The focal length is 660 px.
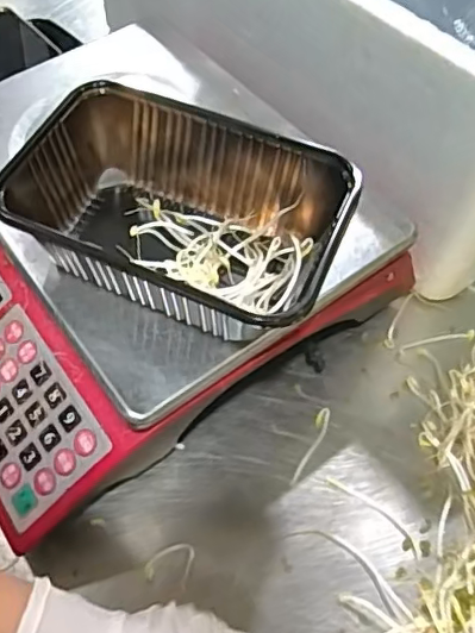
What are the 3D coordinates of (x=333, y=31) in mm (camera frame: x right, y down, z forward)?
(64, -189, 434)

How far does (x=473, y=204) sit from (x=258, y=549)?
25.3cm

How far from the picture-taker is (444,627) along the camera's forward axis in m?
0.40

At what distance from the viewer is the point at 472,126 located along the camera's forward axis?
15.58 inches

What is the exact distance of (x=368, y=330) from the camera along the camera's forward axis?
20.31 inches

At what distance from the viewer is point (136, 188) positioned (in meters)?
0.44

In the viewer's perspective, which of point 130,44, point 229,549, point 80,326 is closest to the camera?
point 80,326

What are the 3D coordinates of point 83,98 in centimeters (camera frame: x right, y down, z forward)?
(-9.5, -13.5, 39.2)

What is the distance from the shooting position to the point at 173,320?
38.3 cm

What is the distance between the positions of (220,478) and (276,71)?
31.1 centimetres

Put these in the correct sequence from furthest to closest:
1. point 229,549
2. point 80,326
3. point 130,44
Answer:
1. point 130,44
2. point 229,549
3. point 80,326

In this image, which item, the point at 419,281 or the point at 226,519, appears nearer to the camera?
the point at 226,519

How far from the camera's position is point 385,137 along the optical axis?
1.476 feet

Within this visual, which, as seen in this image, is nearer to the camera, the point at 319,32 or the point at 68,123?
the point at 68,123

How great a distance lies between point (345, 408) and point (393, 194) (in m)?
0.15

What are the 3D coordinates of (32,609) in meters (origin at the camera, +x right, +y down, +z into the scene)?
(-0.096, 0.136, 0.311)

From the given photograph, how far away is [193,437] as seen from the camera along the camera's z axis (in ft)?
1.52

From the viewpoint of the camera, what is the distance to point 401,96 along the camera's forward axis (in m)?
0.42

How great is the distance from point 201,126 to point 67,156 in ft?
0.28

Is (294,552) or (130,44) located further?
(130,44)

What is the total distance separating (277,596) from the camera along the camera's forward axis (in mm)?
414

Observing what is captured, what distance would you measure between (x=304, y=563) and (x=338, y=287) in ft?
0.55

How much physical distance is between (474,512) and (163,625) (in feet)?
0.70
